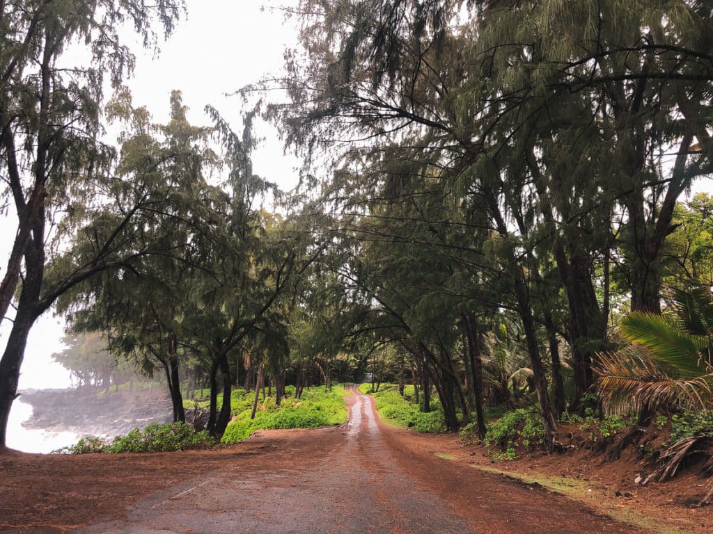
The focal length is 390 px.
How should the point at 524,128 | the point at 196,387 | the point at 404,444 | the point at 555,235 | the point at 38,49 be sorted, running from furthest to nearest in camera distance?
1. the point at 196,387
2. the point at 404,444
3. the point at 38,49
4. the point at 555,235
5. the point at 524,128

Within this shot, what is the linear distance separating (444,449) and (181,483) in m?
8.99

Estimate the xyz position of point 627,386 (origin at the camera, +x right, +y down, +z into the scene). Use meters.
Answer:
(3.49, 1.54, 5.05)

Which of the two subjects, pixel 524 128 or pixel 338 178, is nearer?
pixel 524 128

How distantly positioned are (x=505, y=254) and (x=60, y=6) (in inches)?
328

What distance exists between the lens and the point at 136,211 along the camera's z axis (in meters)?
7.72

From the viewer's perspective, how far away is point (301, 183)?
9242mm

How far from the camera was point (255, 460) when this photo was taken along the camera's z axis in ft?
26.7

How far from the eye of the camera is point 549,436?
327 inches

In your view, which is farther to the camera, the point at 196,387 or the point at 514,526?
the point at 196,387

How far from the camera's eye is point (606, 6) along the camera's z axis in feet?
11.0

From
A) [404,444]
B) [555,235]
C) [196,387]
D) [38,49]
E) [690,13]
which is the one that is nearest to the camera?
[690,13]

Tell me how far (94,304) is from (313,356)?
6.72 meters

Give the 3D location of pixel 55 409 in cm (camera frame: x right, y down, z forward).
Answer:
(-4910, 2322, 6375)

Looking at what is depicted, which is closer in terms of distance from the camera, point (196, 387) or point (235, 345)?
point (235, 345)

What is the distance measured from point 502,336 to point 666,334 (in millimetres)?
11043

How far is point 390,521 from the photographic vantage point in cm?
363

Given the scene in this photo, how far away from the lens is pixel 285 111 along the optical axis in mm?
7324

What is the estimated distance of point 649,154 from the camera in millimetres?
4906

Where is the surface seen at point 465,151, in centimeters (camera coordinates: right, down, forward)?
(196, -208, 703)

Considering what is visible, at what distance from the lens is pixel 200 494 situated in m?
4.34

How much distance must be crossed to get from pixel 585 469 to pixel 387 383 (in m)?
47.2

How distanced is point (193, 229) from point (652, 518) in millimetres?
8242
